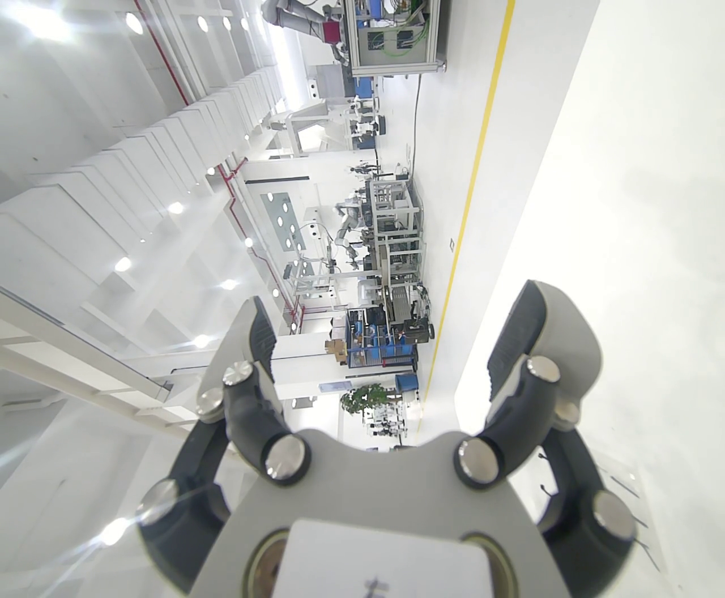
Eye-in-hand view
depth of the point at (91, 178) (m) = 2.38
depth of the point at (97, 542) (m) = 2.89
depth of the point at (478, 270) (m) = 2.26
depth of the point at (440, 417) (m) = 4.12
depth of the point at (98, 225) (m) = 2.43
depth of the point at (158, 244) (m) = 3.80
